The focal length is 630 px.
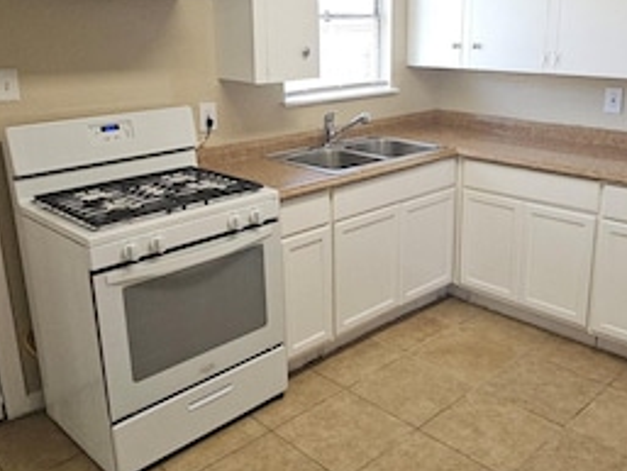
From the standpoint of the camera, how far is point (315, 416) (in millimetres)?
2588

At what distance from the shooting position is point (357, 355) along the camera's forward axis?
119 inches

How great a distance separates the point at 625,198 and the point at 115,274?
204cm

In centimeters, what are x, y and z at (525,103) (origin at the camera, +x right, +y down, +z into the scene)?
(123, -76, 349)

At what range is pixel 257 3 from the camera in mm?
2668

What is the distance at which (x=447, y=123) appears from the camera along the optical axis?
3888mm

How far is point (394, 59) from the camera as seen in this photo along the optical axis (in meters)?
3.63

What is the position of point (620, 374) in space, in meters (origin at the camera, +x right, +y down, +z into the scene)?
(1.38, 0.62, 2.75)

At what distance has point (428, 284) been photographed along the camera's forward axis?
3.30 meters

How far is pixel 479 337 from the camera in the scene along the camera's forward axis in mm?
3127

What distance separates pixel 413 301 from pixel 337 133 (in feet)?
3.23

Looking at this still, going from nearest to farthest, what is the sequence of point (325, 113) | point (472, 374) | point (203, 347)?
1. point (203, 347)
2. point (472, 374)
3. point (325, 113)

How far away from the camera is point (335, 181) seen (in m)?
2.69

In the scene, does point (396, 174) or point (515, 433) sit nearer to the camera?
point (515, 433)

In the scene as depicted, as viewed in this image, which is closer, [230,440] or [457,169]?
[230,440]

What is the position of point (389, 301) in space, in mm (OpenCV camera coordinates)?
(388, 319, 3120)

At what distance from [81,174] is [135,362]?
0.81 meters

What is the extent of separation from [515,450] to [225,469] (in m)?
1.05

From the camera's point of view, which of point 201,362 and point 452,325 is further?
point 452,325

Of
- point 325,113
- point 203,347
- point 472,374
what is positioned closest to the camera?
point 203,347

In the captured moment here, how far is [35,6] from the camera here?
2364mm

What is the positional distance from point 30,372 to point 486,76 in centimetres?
280

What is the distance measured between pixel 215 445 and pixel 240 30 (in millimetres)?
1704
